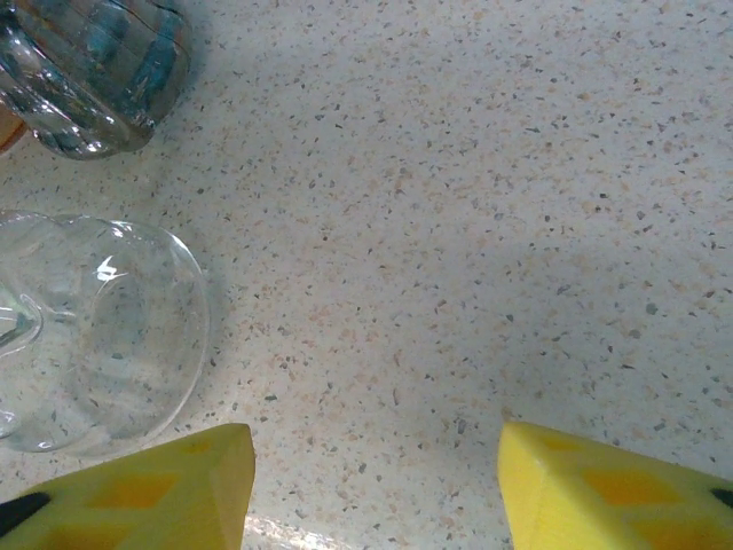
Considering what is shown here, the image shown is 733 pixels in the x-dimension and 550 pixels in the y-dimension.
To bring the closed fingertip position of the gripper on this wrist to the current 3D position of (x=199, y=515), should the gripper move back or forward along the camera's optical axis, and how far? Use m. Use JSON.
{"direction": "back", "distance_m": 0.026}

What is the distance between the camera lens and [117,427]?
0.206 metres

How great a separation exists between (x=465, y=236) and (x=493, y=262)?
0.015 meters

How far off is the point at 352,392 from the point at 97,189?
18.9cm

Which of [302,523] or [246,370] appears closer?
[302,523]

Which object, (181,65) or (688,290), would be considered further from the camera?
(181,65)

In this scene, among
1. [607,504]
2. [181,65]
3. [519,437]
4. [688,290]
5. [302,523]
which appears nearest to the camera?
[607,504]

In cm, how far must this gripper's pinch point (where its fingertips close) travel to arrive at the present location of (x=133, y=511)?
4.7

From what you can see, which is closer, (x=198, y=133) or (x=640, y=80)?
(x=640, y=80)

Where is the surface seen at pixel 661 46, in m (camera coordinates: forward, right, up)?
(0.170, 0.112, 0.089)

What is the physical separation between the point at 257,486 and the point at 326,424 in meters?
0.040

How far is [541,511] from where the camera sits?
0.072 meters

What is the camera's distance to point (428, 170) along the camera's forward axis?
189 mm

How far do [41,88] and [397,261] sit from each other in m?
0.151

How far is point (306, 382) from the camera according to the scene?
18.6cm

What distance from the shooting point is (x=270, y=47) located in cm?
23.2

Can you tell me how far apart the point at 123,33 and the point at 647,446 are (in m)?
0.269

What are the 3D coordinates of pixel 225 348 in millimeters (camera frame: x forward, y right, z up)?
(202, -65, -31)

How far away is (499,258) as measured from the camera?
0.564 feet

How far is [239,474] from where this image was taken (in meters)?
0.085

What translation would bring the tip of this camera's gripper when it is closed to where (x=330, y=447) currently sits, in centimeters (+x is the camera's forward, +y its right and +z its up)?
(8.4, -1.6, -3.2)

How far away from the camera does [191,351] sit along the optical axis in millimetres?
207

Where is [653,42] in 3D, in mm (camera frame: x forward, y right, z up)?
(171, 110, 91)

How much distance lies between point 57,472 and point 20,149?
0.658 feet

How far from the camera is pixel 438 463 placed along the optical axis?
16.3 centimetres

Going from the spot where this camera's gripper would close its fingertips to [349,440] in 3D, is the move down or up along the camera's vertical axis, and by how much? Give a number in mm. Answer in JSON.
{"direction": "down", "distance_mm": 28}

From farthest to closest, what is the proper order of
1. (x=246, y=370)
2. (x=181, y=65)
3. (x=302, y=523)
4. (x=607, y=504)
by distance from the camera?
(x=181, y=65) → (x=246, y=370) → (x=302, y=523) → (x=607, y=504)
